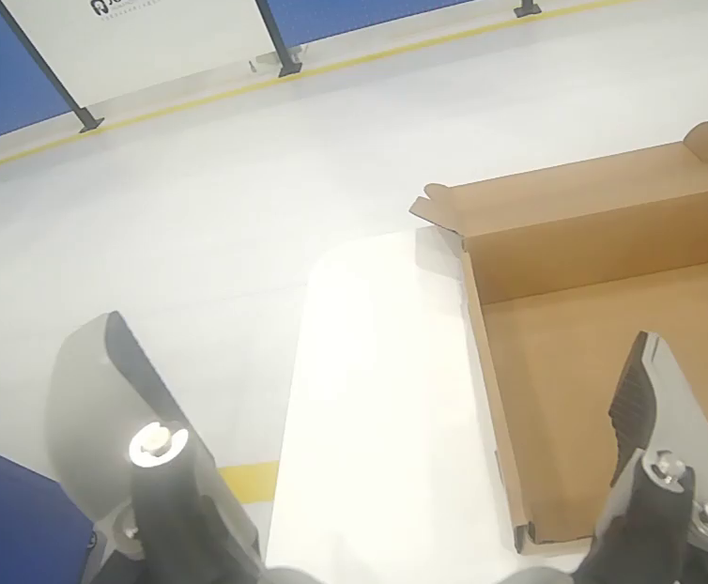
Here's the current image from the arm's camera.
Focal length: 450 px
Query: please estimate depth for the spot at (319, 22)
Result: around 281 cm
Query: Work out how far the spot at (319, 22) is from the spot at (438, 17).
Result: around 72 cm
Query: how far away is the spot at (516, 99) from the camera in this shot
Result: around 201 cm
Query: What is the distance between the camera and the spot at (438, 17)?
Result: around 274 cm
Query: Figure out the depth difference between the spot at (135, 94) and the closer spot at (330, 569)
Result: around 308 cm
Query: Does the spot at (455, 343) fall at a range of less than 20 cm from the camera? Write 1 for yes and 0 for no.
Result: 0
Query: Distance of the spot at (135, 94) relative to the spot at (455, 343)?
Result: around 368 cm
